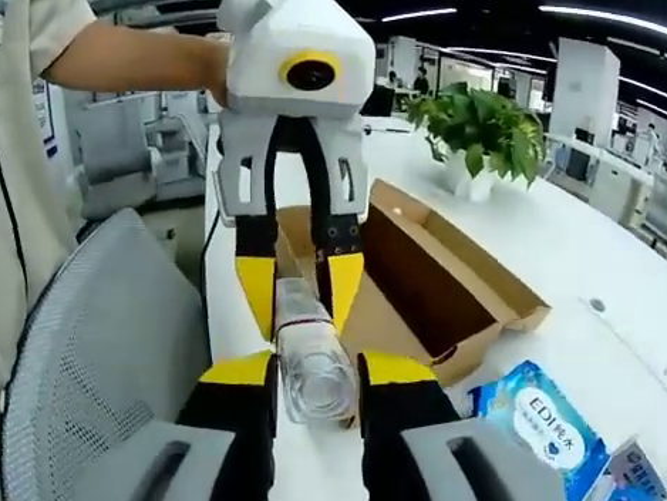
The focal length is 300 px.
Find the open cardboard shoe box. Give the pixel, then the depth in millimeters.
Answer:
(444,285), 322 millimeters

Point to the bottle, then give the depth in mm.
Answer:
(307,330), 127 mm

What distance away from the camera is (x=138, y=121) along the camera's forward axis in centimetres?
164.5

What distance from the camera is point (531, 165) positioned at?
22.82 inches

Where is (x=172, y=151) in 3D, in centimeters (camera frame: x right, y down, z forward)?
(-136.0, -81.8, 217.7)

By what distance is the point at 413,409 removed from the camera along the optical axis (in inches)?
2.80

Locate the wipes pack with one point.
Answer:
(541,422)

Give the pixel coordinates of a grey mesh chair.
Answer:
(88,370)

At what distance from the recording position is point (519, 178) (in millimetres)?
914

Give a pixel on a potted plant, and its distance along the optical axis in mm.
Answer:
(481, 138), 593 mm

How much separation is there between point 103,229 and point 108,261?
1.41 inches

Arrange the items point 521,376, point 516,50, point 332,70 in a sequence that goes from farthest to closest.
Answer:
point 516,50
point 521,376
point 332,70

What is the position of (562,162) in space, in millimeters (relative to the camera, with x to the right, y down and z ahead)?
(3284, -1135, 3211)

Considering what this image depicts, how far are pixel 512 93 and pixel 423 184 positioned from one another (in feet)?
19.07

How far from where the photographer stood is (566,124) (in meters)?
3.57

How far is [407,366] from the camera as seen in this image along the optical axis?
0.307ft

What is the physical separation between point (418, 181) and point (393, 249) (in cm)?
46.3

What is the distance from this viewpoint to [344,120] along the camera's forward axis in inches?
6.49

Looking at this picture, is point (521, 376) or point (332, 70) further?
point (521, 376)

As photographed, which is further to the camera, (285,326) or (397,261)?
(397,261)

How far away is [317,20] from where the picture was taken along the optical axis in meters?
0.10
